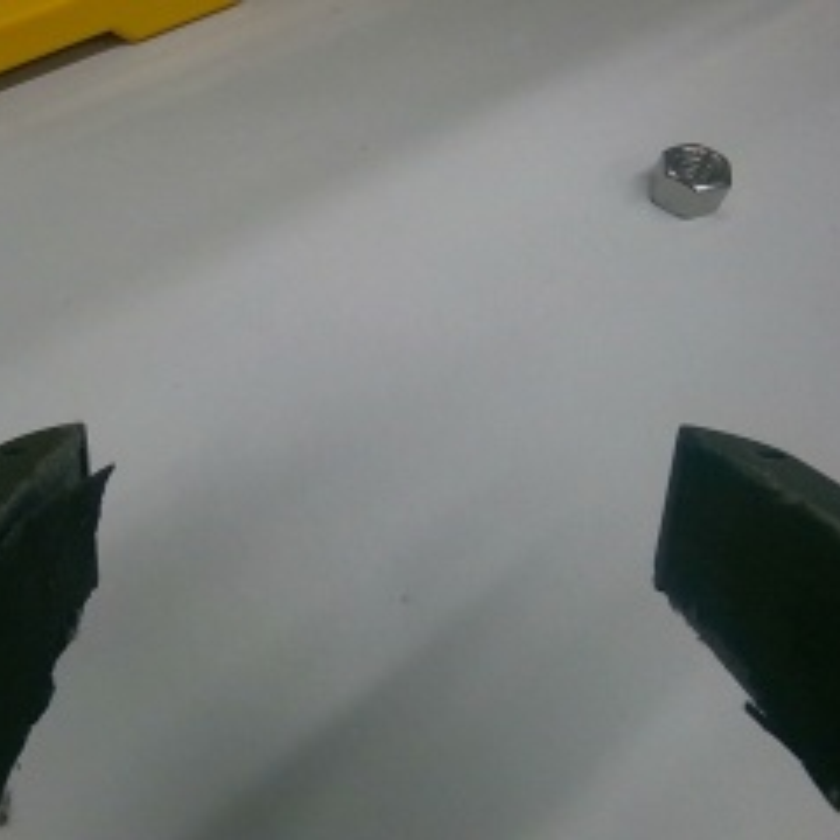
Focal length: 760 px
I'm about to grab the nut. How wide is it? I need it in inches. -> 0.8 inches
